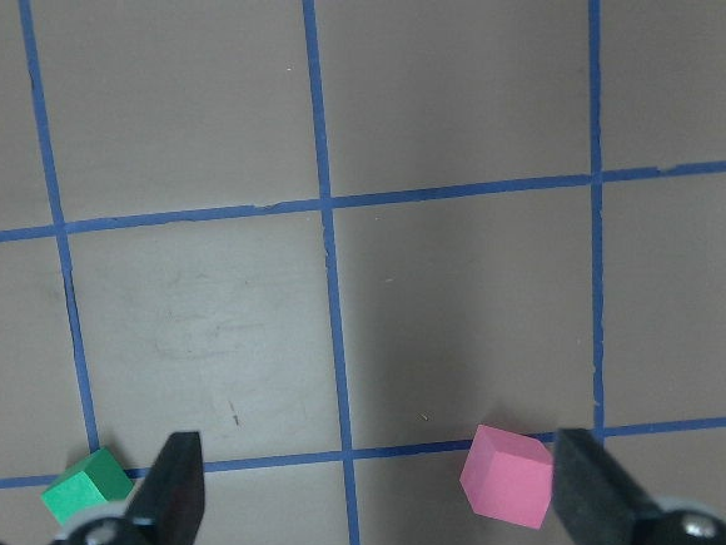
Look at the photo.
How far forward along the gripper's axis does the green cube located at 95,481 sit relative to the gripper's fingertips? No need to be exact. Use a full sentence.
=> Projected onto the approach axis, the distance from the fingertips to the green cube located at 95,481 comes to 318 millimeters.
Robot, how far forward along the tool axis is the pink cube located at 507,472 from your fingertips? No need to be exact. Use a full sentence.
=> Moving straight along its axis, the tool tip reaches the level of the pink cube located at 507,472 after 307 millimeters.
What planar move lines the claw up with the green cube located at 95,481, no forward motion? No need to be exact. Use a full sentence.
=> The planar move that aligns the end effector with the green cube located at 95,481 is 230 millimeters to the left and 193 millimeters down.
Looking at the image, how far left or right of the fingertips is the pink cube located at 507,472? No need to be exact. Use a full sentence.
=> The left/right gap between the gripper fingers and the pink cube located at 507,472 measures 126 millimeters to the right.
